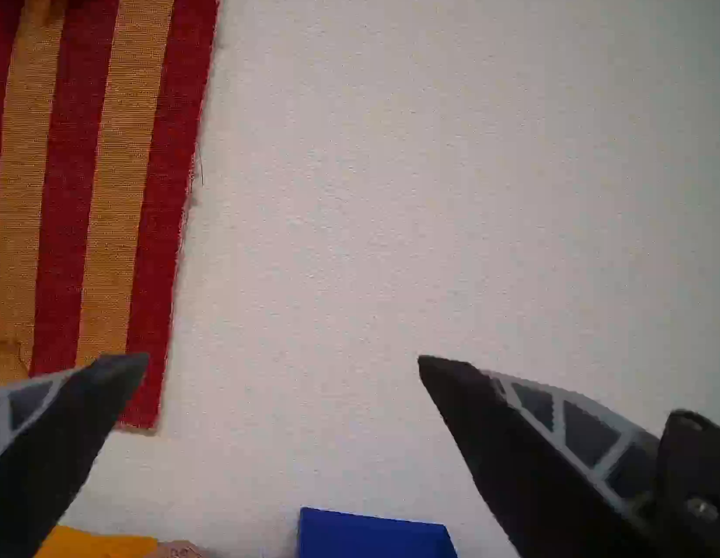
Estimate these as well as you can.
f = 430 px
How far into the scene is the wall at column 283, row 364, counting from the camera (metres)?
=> Close to 0.440 metres.
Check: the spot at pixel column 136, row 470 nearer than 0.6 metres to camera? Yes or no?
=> Yes
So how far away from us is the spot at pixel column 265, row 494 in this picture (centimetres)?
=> Approximately 46.8 centimetres.
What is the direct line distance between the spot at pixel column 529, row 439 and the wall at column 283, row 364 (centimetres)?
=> About 38.3 centimetres apart.
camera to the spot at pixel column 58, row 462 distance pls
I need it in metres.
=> Depth: 0.069 metres.
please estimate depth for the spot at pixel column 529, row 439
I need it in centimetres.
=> 7.7 centimetres from the camera.
